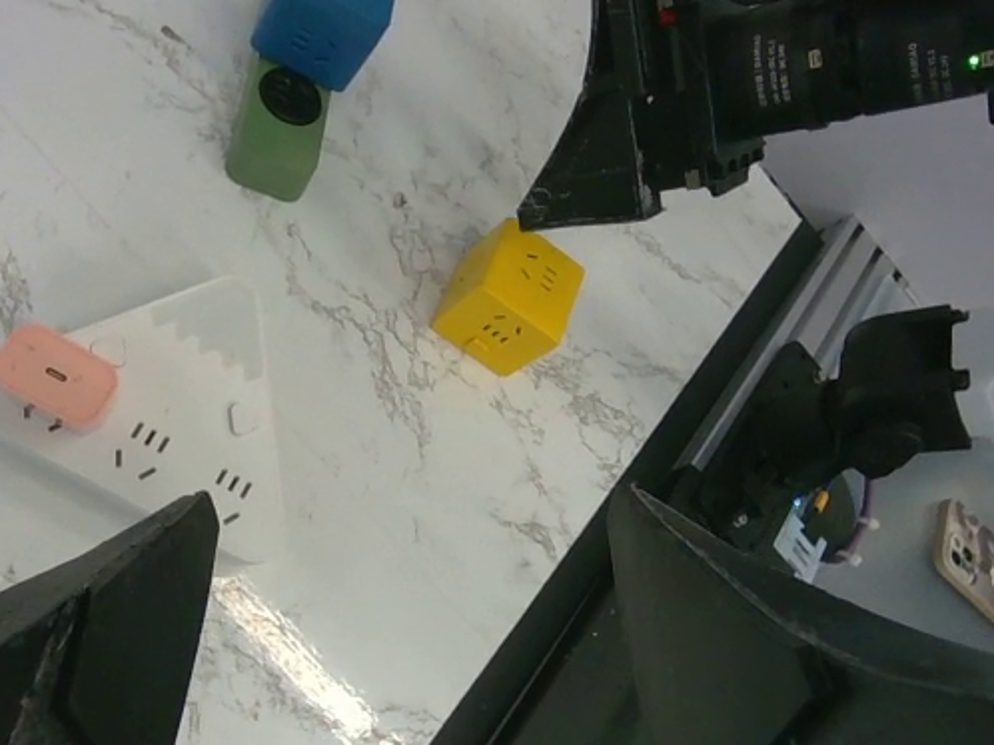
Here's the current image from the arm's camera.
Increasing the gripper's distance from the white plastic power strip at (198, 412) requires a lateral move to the right.
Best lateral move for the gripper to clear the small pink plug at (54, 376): right.
